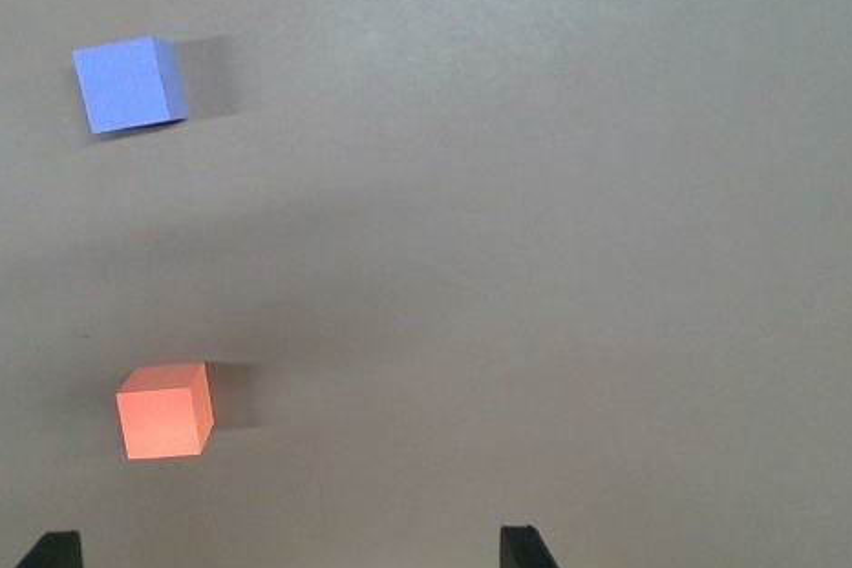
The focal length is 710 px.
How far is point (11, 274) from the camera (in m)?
0.611
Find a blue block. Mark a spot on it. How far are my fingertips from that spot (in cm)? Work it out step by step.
Where the fingertips would meet: at (292, 539), depth ~ 16.4 cm
Blue block: at (128, 79), depth ~ 50.8 cm
Ahead = object depth - fingertip depth = 50.8 - 16.4 = 34.4 cm
Right of the fingertips ~ -14.0 cm
Down from the fingertips ~ -20.6 cm
Straight-line distance = sqrt(ahead**2 + right**2 + down**2) = sqrt(34.4**2 + (-14.0)**2 + (-20.6)**2) = 42.5 cm
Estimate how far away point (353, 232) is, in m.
0.596
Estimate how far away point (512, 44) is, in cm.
55.4
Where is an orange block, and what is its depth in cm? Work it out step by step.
Position in the image: (165, 406)
Edge pixels: (120, 416), (211, 406)
Span in the image = sqrt((211 - 120)**2 + (416 - 406)**2) = 92 px
Physical span ~ 7.5 cm
Distance from the camera = focal length * physical span / span in the image = 710 * 7.5 / 92 = 57.9 cm
